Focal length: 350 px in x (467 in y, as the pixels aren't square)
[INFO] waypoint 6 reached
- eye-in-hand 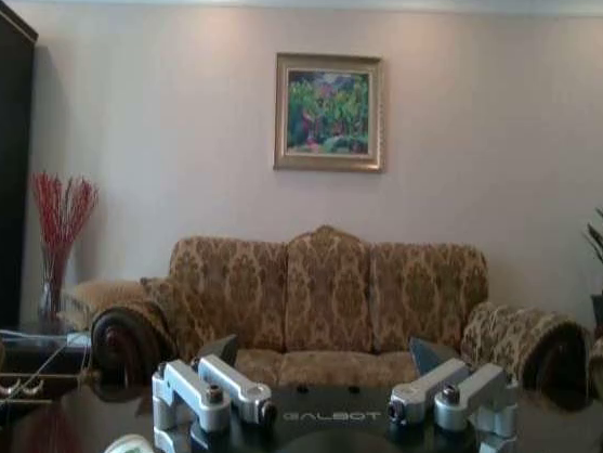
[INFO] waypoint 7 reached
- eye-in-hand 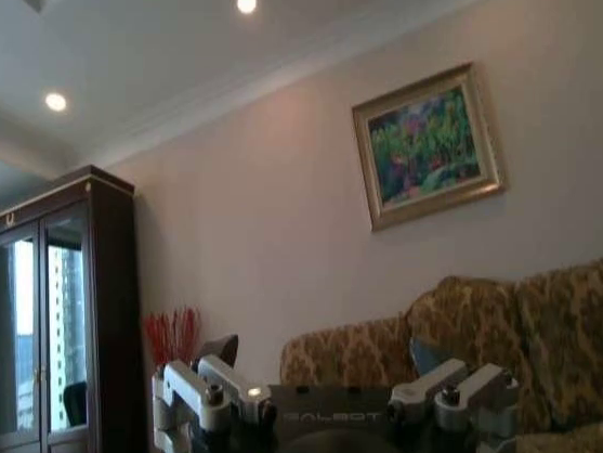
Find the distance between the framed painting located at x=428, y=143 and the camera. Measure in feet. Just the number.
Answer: 7.4
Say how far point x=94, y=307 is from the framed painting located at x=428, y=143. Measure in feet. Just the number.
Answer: 7.6
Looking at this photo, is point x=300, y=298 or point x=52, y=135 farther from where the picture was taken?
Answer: point x=52, y=135
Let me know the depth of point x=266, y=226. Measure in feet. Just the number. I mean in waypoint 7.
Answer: 8.2
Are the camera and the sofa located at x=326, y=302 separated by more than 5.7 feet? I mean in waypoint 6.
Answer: yes
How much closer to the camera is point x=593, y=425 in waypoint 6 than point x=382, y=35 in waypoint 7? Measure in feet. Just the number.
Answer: 5.2
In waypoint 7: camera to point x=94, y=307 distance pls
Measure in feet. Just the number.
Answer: 7.6
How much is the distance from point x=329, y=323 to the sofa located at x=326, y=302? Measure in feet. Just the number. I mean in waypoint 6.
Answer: 0.3
